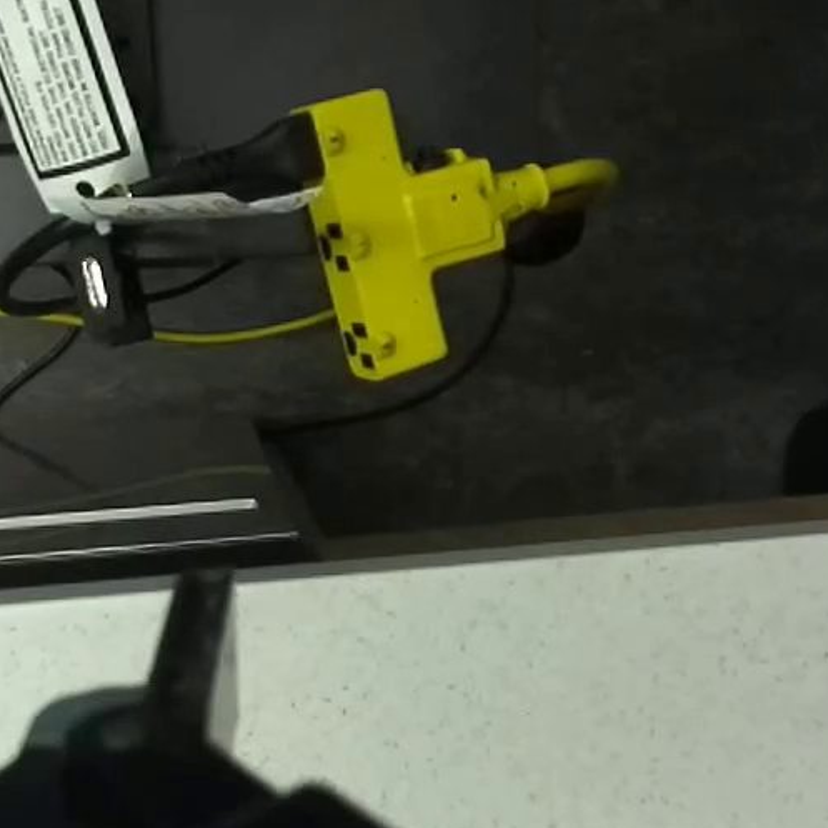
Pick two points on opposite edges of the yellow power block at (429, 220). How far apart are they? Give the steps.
Physical size: about 10.4 cm
Edge pixels: (318, 249), (552, 189)
Size in the image = sqrt((552 - 318)^2 + (249 - 189)^2) = 242 px
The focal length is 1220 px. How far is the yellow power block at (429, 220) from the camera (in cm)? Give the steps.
Depth = focal length * physical size / size in the image = 1220 * 10.4 / 242 = 52.4 cm
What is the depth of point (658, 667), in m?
0.483
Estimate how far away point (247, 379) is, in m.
1.362
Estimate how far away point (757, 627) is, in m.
0.485
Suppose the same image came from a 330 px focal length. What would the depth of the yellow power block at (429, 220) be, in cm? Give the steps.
Depth = focal length * physical size / size in the image = 330 * 10.4 / 242 = 14.2 cm
